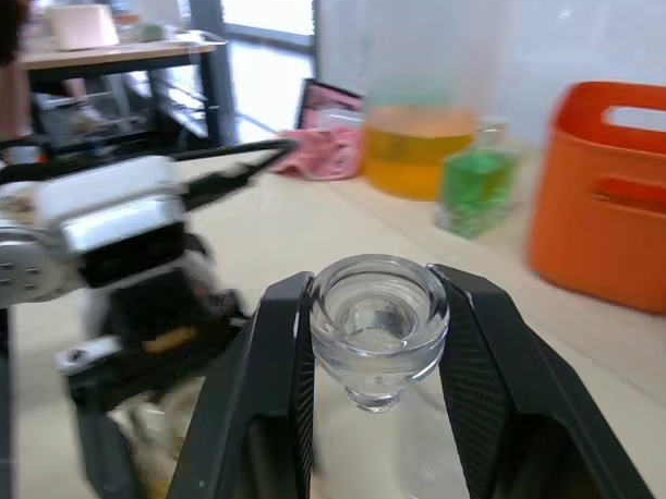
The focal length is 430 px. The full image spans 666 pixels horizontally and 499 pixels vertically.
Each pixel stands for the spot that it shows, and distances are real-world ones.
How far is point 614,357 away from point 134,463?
352 mm

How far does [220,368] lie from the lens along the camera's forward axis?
2.52 inches

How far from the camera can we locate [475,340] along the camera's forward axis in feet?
0.223

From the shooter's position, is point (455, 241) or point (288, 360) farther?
point (455, 241)

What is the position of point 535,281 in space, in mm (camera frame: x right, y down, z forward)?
(202, 32, 426)

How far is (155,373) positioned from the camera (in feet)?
0.557

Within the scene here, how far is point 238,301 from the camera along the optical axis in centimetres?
18.9

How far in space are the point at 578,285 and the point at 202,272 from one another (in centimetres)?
35.5

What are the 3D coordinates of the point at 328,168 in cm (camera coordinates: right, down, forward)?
(-0.7, -12.0, 63.2)

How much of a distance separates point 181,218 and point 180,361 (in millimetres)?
58

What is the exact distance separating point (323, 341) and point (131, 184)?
0.417 ft

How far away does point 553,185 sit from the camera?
0.373m

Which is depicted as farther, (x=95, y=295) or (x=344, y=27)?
(x=344, y=27)

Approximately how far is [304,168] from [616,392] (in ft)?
1.510

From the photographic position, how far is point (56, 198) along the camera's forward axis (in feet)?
0.545

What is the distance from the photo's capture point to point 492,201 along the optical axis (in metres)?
0.501

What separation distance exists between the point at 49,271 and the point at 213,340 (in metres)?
0.107

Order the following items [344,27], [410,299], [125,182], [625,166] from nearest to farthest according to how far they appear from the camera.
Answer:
[410,299] → [125,182] → [625,166] → [344,27]

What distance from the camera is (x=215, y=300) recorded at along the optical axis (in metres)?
0.182

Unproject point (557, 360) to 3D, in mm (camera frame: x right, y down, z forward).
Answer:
(33, 16, 63)

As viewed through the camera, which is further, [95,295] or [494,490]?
[95,295]

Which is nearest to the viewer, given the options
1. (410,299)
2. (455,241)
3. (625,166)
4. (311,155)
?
(410,299)

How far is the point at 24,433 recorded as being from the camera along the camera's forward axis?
279 mm
